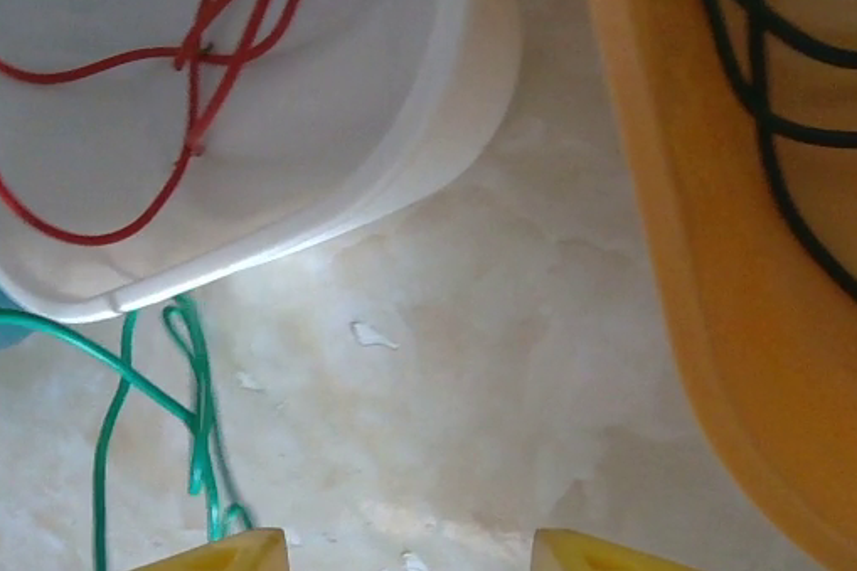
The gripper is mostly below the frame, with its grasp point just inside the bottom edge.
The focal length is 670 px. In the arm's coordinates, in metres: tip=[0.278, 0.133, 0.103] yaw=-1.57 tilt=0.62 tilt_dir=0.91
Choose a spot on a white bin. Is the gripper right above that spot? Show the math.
White bin: at (381, 95)
Where the gripper would land: (581, 420)
Gap right in the picture: about -0.057 m
Gap up in the picture: about 0.089 m
Picture right, in the arm's axes = (cos(yaw), sin(yaw)) = (cos(-1.57), sin(-1.57)) = (0.001, -1.000)
Picture up, in the arm's axes = (-sin(yaw), cos(yaw)) = (1.000, 0.001)
Move = gap right * picture right + gap up * picture up = -0.057 * (0.001, -1.000) + 0.089 * (1.000, 0.001) = (0.089, 0.057) m
New position = tip + move = (0.278, 0.133) + (0.089, 0.057) = (0.367, 0.190) m
Distance to move = sqrt(0.089^2 + 0.057^2) = 0.106 m
Lined up (within 0.02 m)? 0.106 >= 0.02, so no
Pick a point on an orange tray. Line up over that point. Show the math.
Orange tray: at (822, 413)
Where the gripper would land: (581, 420)
Gap right in the picture: about 0.053 m
Gap up in the picture: about 0.012 m
Picture right, in the arm's axes = (cos(yaw), sin(yaw)) = (cos(-1.57), sin(-1.57)) = (0.001, -1.000)
Picture up, in the arm's axes = (-sin(yaw), cos(yaw)) = (1.000, 0.001)
Move = gap right * picture right + gap up * picture up = 0.053 * (0.001, -1.000) + 0.012 * (1.000, 0.001) = (0.012, -0.053) m
New position = tip + move = (0.278, 0.133) + (0.012, -0.053) = (0.290, 0.080) m
Distance to move = sqrt(0.012^2 + (-0.053)^2) = 0.054 m
Already lined up (within 0.02 m)? 0.054 >= 0.02, so no
